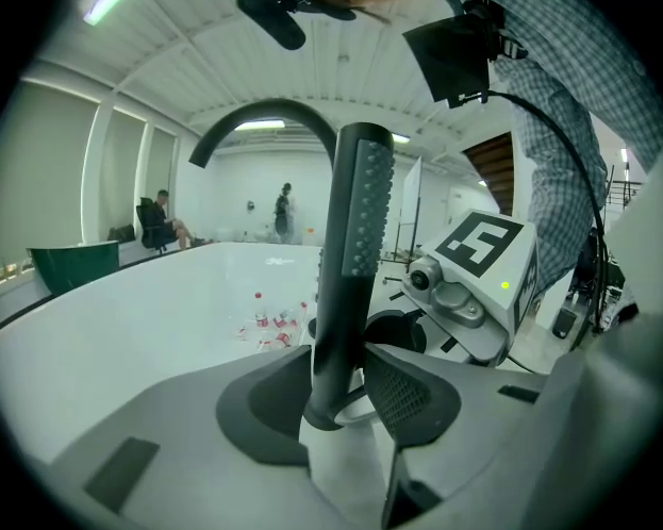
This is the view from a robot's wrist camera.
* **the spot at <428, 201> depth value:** 4.1 meters
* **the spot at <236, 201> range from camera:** 3.9 meters
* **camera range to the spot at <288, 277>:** 0.9 meters
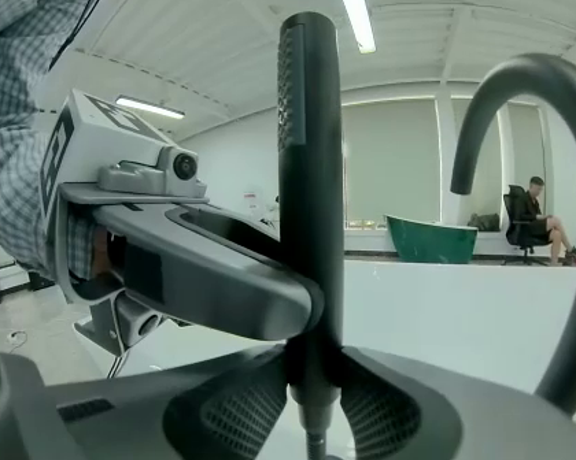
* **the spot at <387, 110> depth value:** 2.9 meters
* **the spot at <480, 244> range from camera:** 2.3 meters
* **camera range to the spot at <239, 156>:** 4.4 meters
